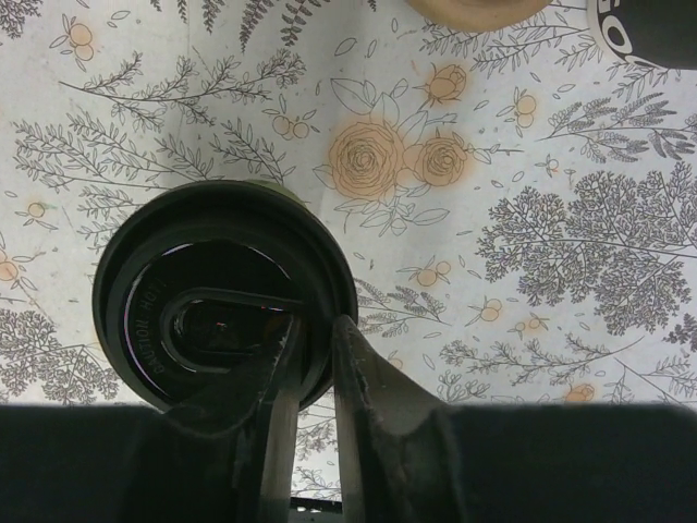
Operator: Estimate, in the real 3D scene, the distance from the spot at pixel column 583, row 281 to the spot at pixel column 181, row 192. Reply in plain English.
Robot: Roughly 249 mm.
Operator: Work out whether the spot at pixel column 349, row 148 or the spot at pixel column 583, row 281 is the more distant one. Reply in plain English.
Robot: The more distant is the spot at pixel column 583, row 281.
Operator: Estimate the distance between the camera and the spot at pixel column 181, row 192. Reply in plain English.
Robot: 140 mm.
Operator: Is the spot at pixel column 527, row 499 nearer than 10 mm to the camera or not?
Robot: no
Operator: I'd like to know the distance between the spot at pixel column 527, row 499 and the spot at pixel column 342, row 298. Reply in plain English.
Robot: Estimated: 123 mm.
Operator: Check if the spot at pixel column 342, row 298 is closer to camera than the spot at pixel column 520, row 216.
Robot: yes
